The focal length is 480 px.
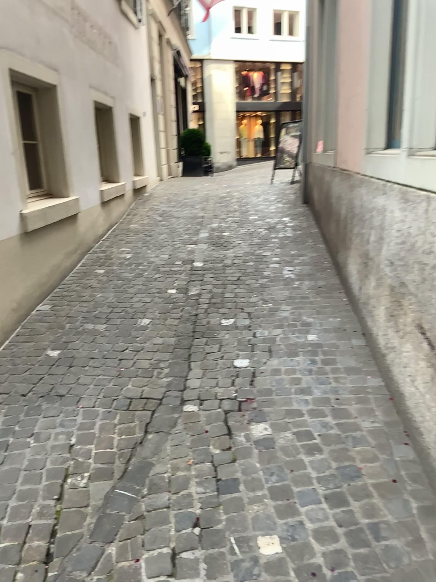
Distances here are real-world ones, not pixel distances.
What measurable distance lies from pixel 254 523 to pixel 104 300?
267 centimetres

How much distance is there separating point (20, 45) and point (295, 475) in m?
4.00

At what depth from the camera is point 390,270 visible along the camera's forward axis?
2.46m

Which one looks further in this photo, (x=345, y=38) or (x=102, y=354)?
(x=345, y=38)

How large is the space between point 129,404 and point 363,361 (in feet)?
4.64

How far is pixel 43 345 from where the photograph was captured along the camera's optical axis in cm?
334

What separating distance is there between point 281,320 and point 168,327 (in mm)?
846

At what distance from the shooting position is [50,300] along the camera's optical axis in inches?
164

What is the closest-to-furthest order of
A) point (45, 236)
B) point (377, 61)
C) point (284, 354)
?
point (284, 354)
point (377, 61)
point (45, 236)

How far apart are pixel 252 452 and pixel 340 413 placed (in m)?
0.53

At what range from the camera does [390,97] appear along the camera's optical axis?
3230 millimetres

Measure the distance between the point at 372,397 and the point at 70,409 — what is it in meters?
1.63

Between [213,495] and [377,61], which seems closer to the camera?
[213,495]

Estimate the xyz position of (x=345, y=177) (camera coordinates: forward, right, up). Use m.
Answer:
(3.93, 1.04, 0.87)

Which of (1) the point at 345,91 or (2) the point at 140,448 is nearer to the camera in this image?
(2) the point at 140,448

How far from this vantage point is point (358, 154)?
3.63m

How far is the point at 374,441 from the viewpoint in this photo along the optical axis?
224cm

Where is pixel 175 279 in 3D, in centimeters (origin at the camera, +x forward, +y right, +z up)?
(459, -40, 5)

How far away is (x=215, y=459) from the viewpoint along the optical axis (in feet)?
7.30

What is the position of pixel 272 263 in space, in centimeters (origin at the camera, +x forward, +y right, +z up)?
(488, 56, 21)

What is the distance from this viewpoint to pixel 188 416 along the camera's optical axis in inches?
101

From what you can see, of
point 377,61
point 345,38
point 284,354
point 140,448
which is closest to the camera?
point 140,448

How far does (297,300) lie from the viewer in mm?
3934
